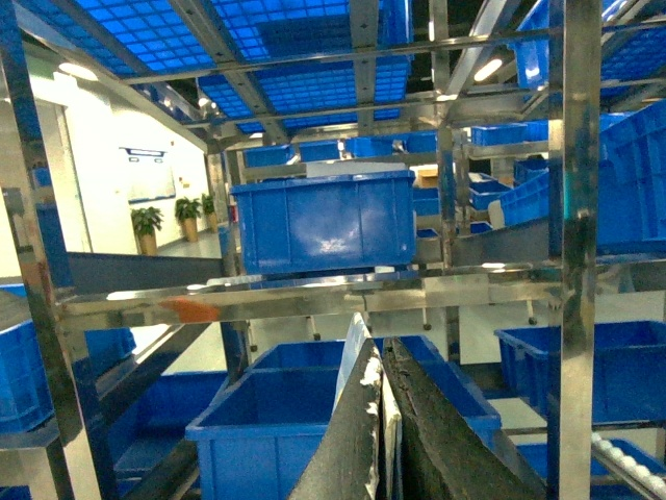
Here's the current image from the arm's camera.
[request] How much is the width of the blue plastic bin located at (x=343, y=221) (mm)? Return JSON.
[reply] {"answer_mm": 173}
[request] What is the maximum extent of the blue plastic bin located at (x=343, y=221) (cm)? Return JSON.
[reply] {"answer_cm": 33.1}
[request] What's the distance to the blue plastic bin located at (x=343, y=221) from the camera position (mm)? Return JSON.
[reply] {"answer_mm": 794}
